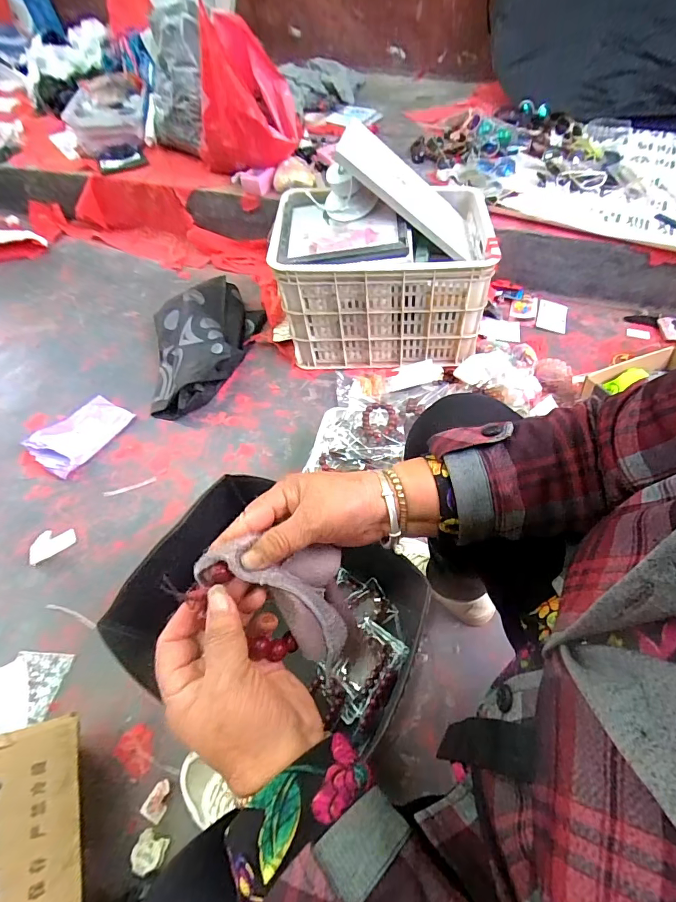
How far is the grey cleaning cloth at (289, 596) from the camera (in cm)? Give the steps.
Opposite edges: (204, 552), (343, 650)
Actual size: about 12.8 cm
Size in pixels = sqrt((343 - 204)^2 + (650 - 552)^2) = 170 px
Focal length: about 410 px
Depth = focal length * actual size / size in pixels = 410 * 12.8 / 170 = 30.9 cm
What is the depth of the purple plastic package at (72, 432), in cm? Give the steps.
Opposite edges: (42, 467), (120, 406)
Actual size: about 23.5 cm
Size in pixels = sqrt((120 - 42)^2 + (467 - 406)^2) = 99 px
Depth = focal length * actual size / size in pixels = 410 * 23.5 / 99 = 97.3 cm
